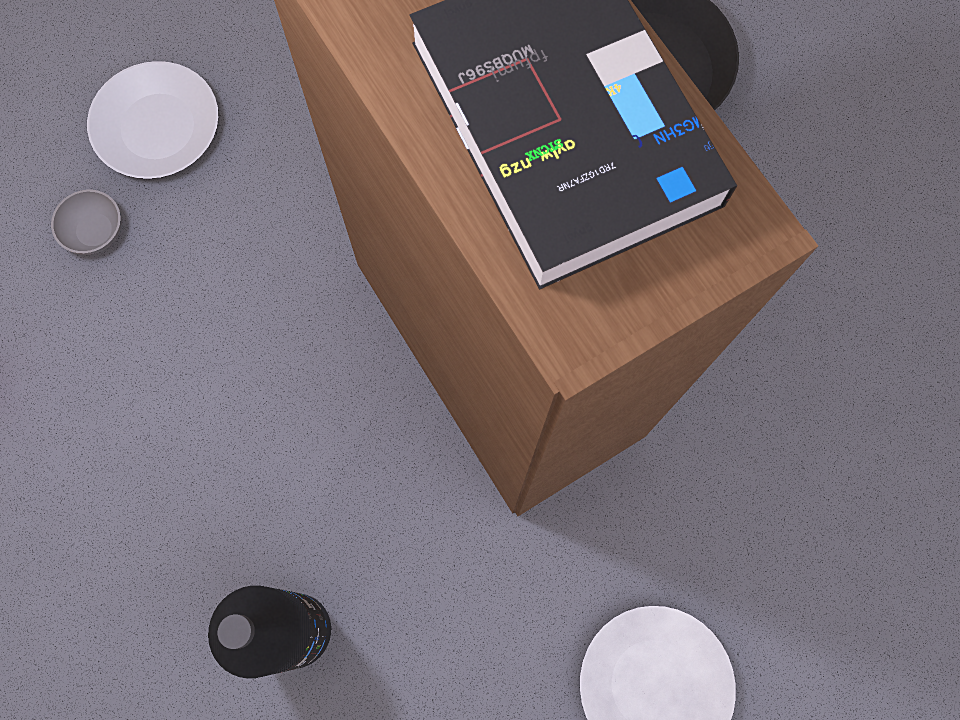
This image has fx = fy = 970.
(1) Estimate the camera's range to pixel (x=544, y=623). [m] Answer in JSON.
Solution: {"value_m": 1.18}
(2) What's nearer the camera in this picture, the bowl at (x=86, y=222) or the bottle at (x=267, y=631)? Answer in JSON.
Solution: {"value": "bottle"}
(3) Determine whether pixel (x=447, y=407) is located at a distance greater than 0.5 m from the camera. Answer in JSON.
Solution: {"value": true}
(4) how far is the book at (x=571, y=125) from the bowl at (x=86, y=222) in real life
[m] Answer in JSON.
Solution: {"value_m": 0.92}
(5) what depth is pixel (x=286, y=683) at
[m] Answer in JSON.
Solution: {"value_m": 1.16}
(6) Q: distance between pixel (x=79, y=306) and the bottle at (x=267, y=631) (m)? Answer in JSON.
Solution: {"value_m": 0.59}
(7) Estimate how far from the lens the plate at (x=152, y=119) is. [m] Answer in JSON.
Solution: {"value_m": 1.35}
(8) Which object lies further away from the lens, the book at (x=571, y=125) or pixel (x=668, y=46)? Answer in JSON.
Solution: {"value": "pixel (x=668, y=46)"}
